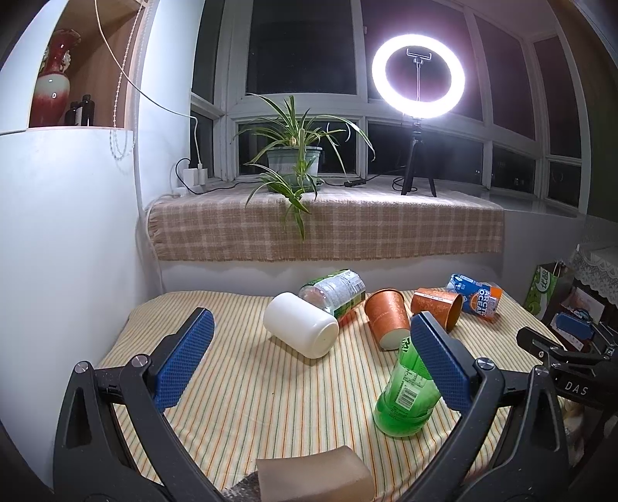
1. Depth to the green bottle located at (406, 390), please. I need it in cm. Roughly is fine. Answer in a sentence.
Seen from the camera, the green bottle located at (406, 390) lies at a depth of 16 cm.
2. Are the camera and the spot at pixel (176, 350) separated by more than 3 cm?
yes
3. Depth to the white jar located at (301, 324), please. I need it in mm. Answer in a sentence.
The estimated depth of the white jar located at (301, 324) from the camera is 304 mm.
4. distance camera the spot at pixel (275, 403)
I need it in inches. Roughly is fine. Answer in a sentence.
The depth of the spot at pixel (275, 403) is 9 in.
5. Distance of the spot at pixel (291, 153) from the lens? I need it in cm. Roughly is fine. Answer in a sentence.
From the lens, the spot at pixel (291, 153) is about 55 cm away.
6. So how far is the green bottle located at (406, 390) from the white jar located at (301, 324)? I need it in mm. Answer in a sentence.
Going straight from the green bottle located at (406, 390) to the white jar located at (301, 324) covers 169 mm.
